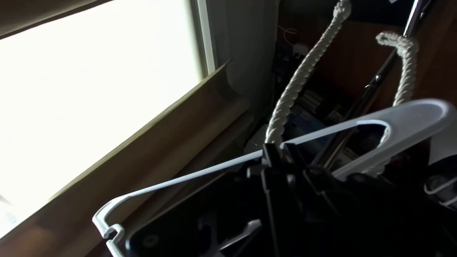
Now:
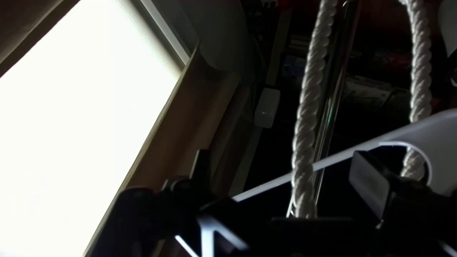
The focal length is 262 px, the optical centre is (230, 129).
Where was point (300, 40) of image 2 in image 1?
[311, 97]
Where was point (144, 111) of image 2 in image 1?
[157, 98]
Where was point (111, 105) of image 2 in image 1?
[133, 81]
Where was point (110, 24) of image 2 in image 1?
[165, 14]
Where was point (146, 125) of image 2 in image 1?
[153, 110]
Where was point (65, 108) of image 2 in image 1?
[96, 66]
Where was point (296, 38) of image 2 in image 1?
[309, 94]
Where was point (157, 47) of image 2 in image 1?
[193, 50]
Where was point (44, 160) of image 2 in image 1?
[57, 102]
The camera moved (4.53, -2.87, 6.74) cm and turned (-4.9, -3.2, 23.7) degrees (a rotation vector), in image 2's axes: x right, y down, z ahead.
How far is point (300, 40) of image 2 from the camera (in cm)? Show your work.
Same point in image 1: (311, 97)
Lens distortion: small
Without the rotation = (311, 97) rotated by (4.9, 3.2, -23.7) degrees = (303, 40)
Parallax in x = 303 − 300 = 3 px, too small to triangulate
Estimated depth ≈ 164.5 cm
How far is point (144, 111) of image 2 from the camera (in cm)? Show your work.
Same point in image 1: (157, 98)
Lens distortion: small
Without the rotation = (157, 98) rotated by (4.9, 3.2, -23.7) degrees = (161, 105)
Parallax in x = 161 − 144 = 17 px
Pixels from centre = 161 − 230 = -69 px
Depth = (focal length × move right − pixels from centre × move ahead) ÷ parallax = (262 × 4.53 − (-69) × 6.74) ÷ 17 = (1186.86 − (-465.06)) ÷ 17 = 1651.92 ÷ 17 = 97.2 cm
